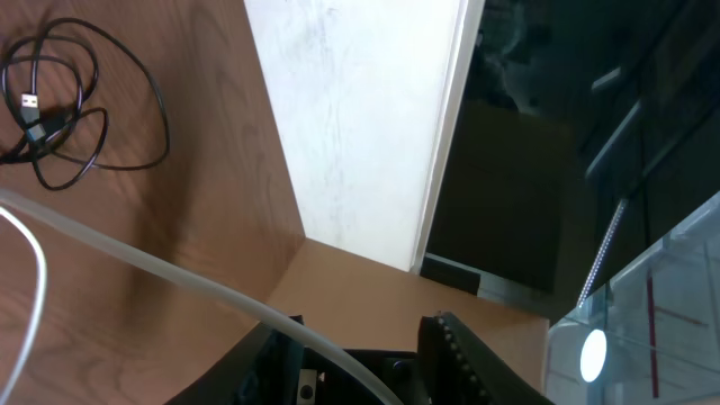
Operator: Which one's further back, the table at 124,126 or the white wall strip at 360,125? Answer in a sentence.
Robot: Given the table at 124,126 and the white wall strip at 360,125, the farther one from the lens is the white wall strip.
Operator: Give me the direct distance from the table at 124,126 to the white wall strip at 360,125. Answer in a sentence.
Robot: Between the table at 124,126 and the white wall strip at 360,125, the distance is 0.401 m.
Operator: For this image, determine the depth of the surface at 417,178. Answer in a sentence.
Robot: From where the picture was taken, the surface at 417,178 is about 0.785 m away.
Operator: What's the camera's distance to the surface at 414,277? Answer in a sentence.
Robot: The photo places the surface at 414,277 at a depth of 1.116 m.
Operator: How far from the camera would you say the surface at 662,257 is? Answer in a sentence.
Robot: Judging by eye, the surface at 662,257 is 2.912 m from the camera.
